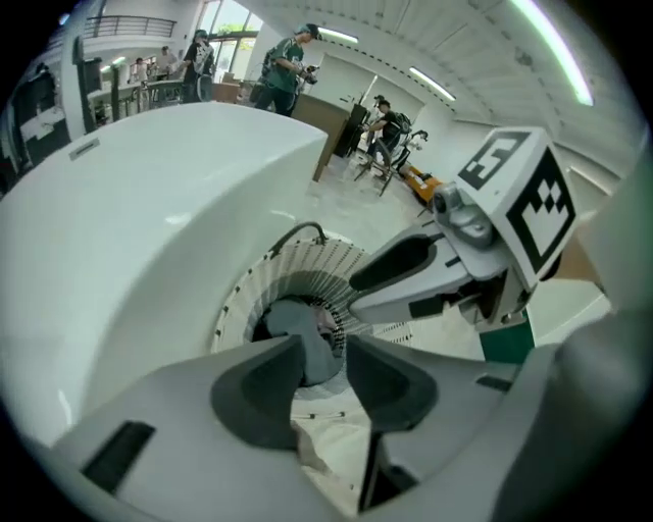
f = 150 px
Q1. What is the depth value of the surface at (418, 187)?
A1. 295 centimeters

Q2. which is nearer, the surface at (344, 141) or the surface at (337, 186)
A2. the surface at (337, 186)

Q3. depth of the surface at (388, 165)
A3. 168 centimeters

